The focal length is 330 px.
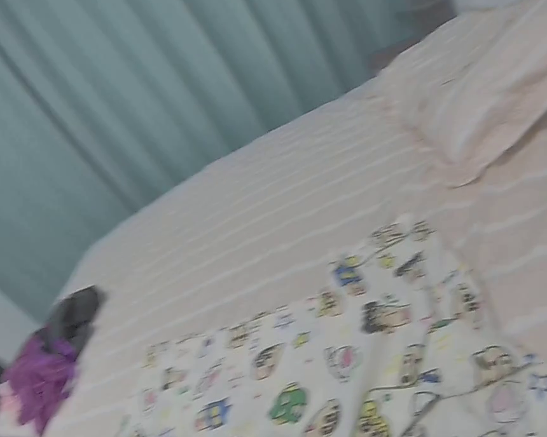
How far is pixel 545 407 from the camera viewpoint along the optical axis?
0.594ft

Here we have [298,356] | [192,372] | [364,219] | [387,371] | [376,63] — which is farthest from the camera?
[376,63]

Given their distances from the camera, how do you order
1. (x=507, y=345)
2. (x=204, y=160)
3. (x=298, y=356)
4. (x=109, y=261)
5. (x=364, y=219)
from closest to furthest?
(x=507, y=345) → (x=298, y=356) → (x=364, y=219) → (x=109, y=261) → (x=204, y=160)

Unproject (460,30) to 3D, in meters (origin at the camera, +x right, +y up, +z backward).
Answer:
(0.472, 0.544, -0.790)

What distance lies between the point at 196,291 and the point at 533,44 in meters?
0.754

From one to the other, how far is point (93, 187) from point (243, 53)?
42.05 inches

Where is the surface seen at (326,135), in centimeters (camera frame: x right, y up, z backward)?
(14.9, 24.4, -97.2)

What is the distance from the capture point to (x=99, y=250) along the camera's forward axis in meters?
1.572

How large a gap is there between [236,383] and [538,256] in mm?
406

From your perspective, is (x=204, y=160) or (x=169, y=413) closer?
(x=169, y=413)

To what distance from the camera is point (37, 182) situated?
179.7 cm

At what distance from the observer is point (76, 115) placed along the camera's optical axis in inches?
64.92

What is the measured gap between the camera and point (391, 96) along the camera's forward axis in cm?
84.9

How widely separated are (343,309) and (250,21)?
1.464 meters

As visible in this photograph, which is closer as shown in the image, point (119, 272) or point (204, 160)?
point (119, 272)

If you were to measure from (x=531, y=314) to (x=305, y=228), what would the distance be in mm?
405

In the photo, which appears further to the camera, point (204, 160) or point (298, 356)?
point (204, 160)

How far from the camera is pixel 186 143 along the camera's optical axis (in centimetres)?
172.6

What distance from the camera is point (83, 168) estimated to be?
1778 mm

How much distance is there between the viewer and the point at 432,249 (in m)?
0.374

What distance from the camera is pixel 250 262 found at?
61.8 centimetres

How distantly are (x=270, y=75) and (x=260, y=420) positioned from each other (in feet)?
4.996

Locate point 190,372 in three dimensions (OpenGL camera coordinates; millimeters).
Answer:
(-133, -225, -458)
